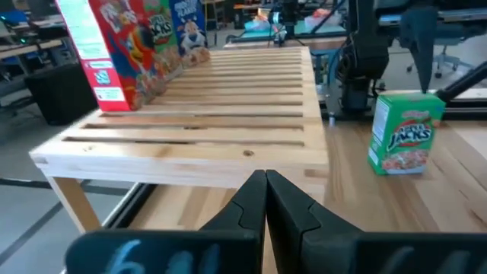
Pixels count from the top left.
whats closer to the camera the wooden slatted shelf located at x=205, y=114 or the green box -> the wooden slatted shelf
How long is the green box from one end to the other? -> 129 mm
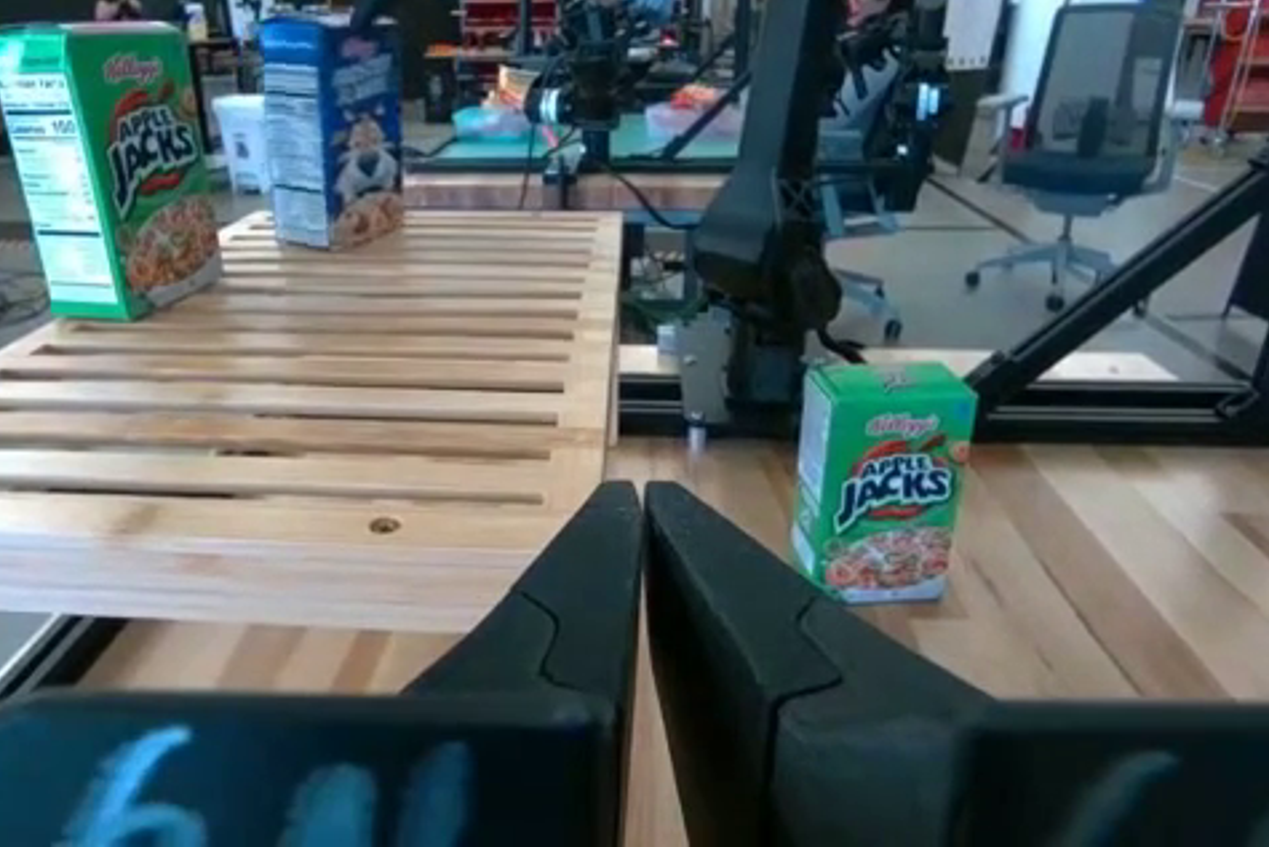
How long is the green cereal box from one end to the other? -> 121 mm
